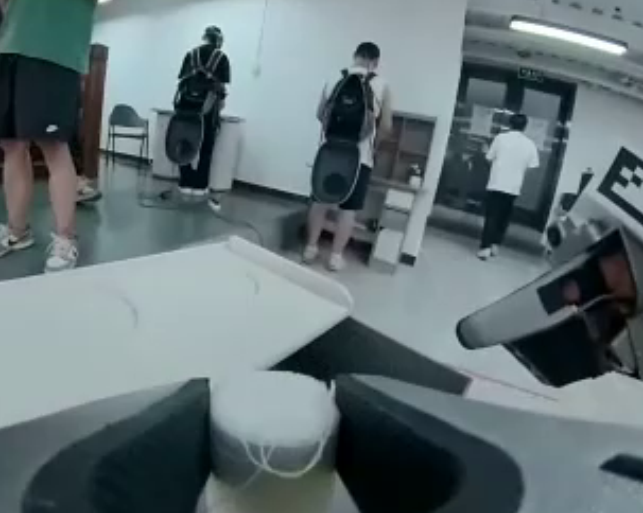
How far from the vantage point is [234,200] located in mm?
2809

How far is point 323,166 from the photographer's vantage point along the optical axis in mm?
2081

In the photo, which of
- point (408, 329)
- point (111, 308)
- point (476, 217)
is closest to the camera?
point (111, 308)

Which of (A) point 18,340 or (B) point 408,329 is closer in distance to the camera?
(A) point 18,340

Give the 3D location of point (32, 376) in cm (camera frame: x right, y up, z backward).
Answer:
(-13.1, -6.1, -11.2)

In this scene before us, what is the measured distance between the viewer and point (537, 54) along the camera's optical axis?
3324mm

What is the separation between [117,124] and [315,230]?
272.7 centimetres

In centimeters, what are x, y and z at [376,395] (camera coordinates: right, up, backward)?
(1.6, -3.8, -8.6)

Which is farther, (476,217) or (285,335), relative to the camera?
(476,217)

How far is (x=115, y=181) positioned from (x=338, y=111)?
7.062 ft

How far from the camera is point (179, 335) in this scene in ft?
0.560

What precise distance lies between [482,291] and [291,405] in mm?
2913

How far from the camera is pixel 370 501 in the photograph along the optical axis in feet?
0.277

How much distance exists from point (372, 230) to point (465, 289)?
920mm

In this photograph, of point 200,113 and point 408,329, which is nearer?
point 408,329

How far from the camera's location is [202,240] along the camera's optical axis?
1.737 m

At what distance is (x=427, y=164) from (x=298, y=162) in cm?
121.5

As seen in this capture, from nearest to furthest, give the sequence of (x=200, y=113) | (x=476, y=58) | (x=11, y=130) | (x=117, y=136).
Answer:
(x=11, y=130)
(x=200, y=113)
(x=117, y=136)
(x=476, y=58)

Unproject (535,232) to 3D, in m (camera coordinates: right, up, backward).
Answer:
(3.398, 0.318, -4.750)

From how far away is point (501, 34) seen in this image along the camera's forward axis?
3262mm

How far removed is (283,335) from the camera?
0.195 metres

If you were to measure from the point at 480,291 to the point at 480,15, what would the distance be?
3146mm

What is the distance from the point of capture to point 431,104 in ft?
8.366
